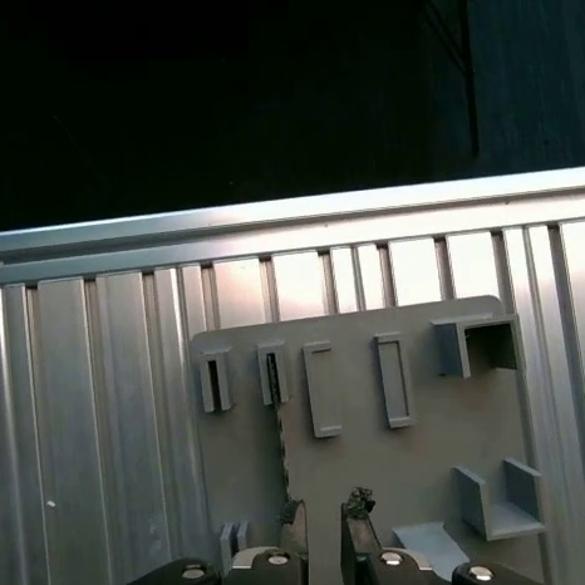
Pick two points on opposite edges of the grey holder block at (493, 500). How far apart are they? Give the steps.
True size ~ 4.9 cm
Edge pixels: (459, 506), (540, 493)
Size in pixels = sqrt((540 - 459)**2 + (506 - 493)**2) = 82 px
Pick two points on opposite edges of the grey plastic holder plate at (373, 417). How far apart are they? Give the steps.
True size ~ 21.2 cm
Edge pixels: (204, 470), (526, 436)
Size in pixels = sqrt((526 - 204)**2 + (470 - 436)**2) = 324 px
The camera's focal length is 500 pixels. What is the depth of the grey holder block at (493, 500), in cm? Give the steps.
Depth = focal length * true size / size in pixels = 500 * 4.9 / 82 = 29.9 cm
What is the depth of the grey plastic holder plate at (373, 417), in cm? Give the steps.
Depth = focal length * true size / size in pixels = 500 * 21.2 / 324 = 32.7 cm
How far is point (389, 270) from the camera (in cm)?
33.9
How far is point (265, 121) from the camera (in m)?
1.173
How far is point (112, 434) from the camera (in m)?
0.326
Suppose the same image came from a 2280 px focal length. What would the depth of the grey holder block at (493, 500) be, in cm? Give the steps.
Depth = focal length * true size / size in pixels = 2280 * 4.9 / 82 = 136.2 cm
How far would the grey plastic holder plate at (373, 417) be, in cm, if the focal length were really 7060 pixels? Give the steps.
Depth = focal length * true size / size in pixels = 7060 * 21.2 / 324 = 462.0 cm
